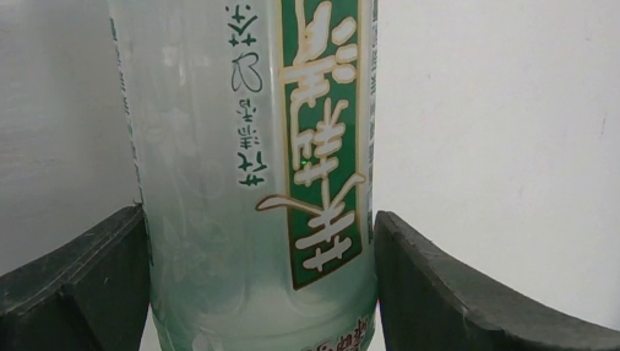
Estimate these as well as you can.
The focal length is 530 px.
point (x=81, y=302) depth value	0.092 m.
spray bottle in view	0.
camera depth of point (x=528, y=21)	0.298 m.
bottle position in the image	(x=257, y=104)
